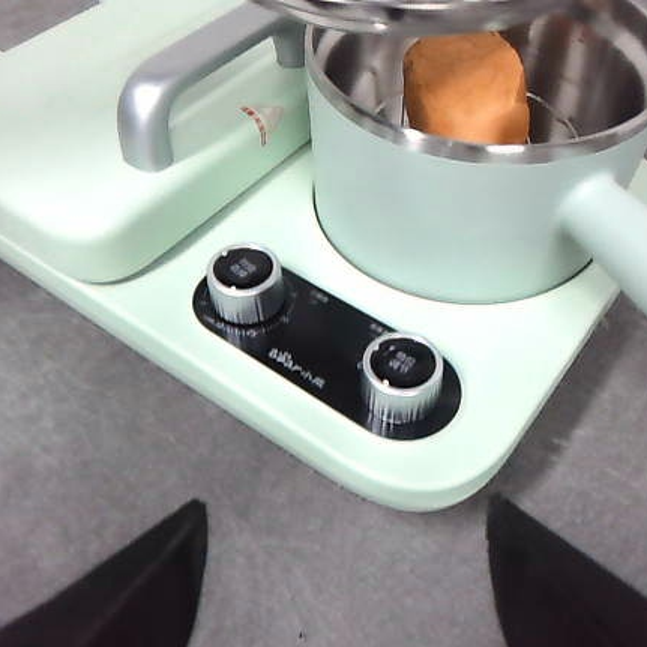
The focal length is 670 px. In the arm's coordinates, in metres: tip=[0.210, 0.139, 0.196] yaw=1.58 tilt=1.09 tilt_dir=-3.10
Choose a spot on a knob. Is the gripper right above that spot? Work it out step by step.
Knob: at (246, 288)
Spot straight below the gripper: below the image
Error right in the image ≈ -0.048 m
Error up in the image ≈ 0.157 m
Image right, in the arm's axes = (cos(yaw), sin(yaw)) = (cos(1.58), sin(1.58)) = (-0.009, 1.000)
Image up, in the arm's axes = (-sin(yaw), cos(yaw)) = (-1.000, -0.009)
Move = error right × image right + error up × image up = -0.048 × (-0.009, 1.000) + 0.157 × (-1.000, -0.009) = (-0.157, -0.049) m
Target = tip + move = (0.210, 0.139) + (-0.157, -0.049) = (0.053, 0.090) m
Distance to move = √((-0.157)² + (-0.049)²) = 0.164 m
Lined up (within 0.02 m)? 0.164 ≥ 0.02, so no
